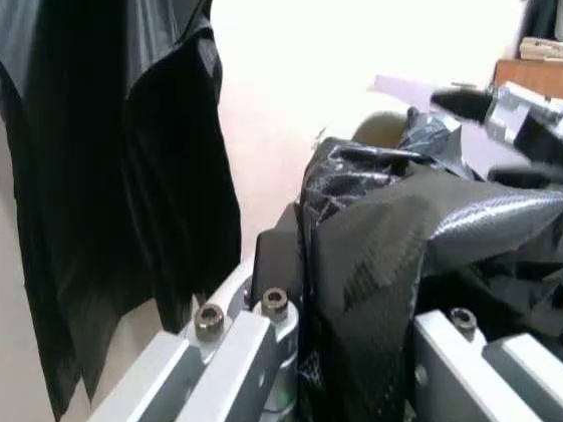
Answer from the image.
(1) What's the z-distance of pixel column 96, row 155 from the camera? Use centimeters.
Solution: 28.0 cm
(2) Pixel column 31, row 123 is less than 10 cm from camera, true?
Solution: no
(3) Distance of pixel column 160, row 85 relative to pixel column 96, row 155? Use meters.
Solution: 0.070 m
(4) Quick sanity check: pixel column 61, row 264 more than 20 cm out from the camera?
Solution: yes
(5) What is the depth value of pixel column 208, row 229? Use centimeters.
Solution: 36.5 cm
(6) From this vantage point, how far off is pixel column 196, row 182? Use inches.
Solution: 13.4 in
